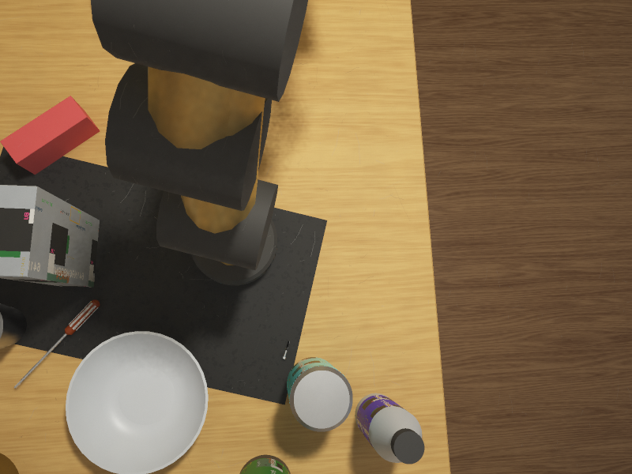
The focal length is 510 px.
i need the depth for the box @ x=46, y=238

50.2 centimetres

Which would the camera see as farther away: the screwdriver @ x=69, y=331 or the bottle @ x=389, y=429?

The screwdriver

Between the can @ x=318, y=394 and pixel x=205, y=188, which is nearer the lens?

Pixel x=205, y=188

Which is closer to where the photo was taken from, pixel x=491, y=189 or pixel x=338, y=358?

Pixel x=338, y=358

